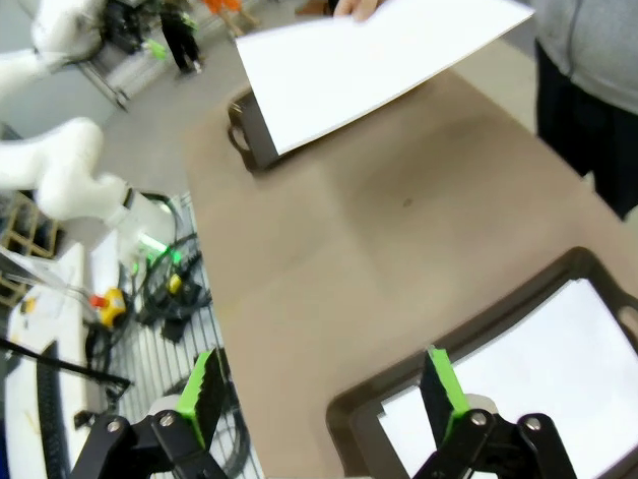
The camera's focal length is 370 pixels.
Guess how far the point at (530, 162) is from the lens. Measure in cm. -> 48.0
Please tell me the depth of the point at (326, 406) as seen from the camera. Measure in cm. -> 44.2
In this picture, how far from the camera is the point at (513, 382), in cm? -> 35.8
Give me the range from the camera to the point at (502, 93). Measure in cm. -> 153.1
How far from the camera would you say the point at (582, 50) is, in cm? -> 36.6
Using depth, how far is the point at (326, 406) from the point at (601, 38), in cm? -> 60.2
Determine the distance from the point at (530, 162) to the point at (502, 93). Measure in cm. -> 133.5
